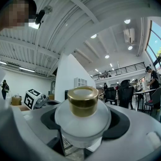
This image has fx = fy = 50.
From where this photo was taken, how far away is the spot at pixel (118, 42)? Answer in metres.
3.282 m
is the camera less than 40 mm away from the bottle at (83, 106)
no
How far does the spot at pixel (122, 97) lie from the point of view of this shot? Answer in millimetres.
695 mm
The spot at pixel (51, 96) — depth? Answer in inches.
76.9 in
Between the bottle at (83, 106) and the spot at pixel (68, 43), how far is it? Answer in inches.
70.4 in
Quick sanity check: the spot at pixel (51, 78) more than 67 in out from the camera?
yes
